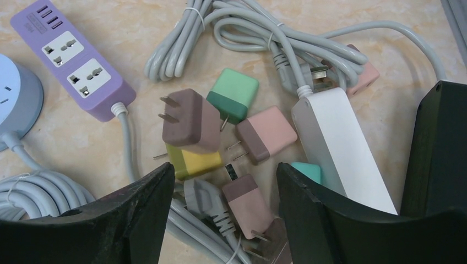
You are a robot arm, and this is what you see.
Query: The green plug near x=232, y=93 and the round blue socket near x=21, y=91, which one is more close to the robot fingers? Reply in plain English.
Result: The closer one is the green plug.
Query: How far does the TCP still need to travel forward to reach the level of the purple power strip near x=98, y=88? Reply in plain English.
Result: Close to 104mm.
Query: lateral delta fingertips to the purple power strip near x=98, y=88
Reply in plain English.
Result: My estimate is 129mm left.
